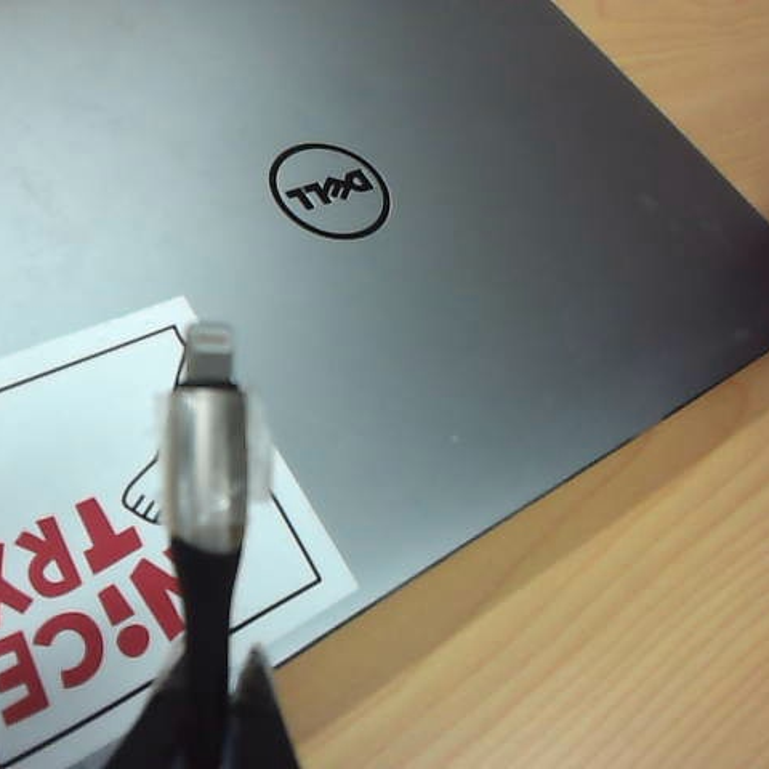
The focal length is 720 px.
To get my fingers lined up with the laptop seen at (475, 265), which way and how far do I move sideways? A rough figure will do.
right by 7 cm
How far forward, along the gripper's axis, is the laptop from the tips of the jaws? A rough figure will do.
16 cm
